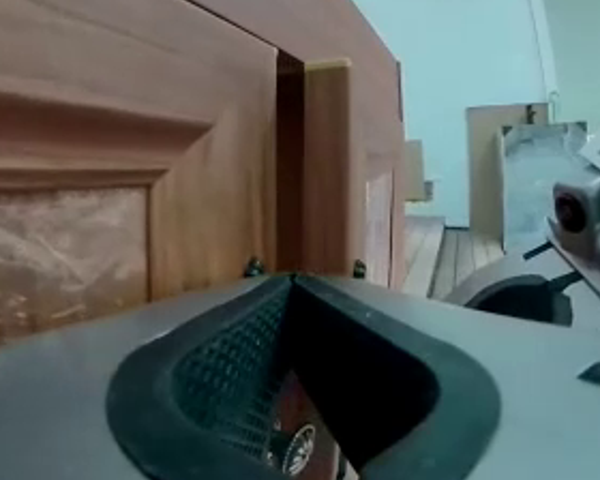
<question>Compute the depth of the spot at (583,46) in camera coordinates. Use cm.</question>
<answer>190.4 cm.</answer>
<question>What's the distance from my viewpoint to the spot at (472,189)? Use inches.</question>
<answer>99.8 in.</answer>
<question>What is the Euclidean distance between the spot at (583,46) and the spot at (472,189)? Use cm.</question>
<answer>162.0 cm.</answer>
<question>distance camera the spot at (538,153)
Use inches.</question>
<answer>71.1 in.</answer>
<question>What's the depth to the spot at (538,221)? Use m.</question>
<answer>1.940 m.</answer>
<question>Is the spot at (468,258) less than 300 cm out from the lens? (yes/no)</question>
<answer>Yes.</answer>
